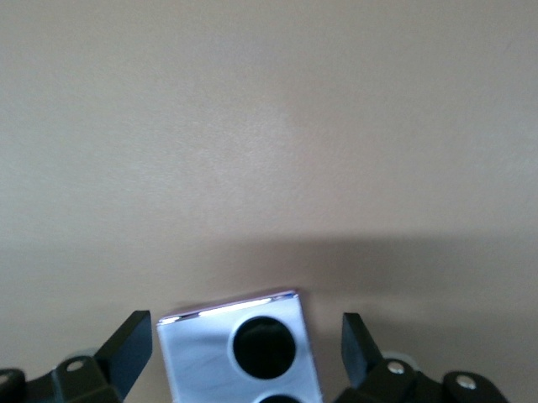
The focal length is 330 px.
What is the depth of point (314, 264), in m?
0.180
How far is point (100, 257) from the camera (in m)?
0.185
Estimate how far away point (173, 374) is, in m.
0.165
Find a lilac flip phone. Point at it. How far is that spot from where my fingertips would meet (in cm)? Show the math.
Where the fingertips would meet: at (249, 321), depth ≈ 16.4 cm
Lilac flip phone: at (239, 353), depth ≈ 16.4 cm
Forward = object depth − fingertip depth = 16.4 − 16.4 = 0.0 cm
Right of the fingertips ≈ -0.5 cm
Down from the fingertips ≈ 1.7 cm
Straight-line distance = √(forward² + right² + down²) = √(0.0² + (-0.5)² + 1.7²) = 1.8 cm
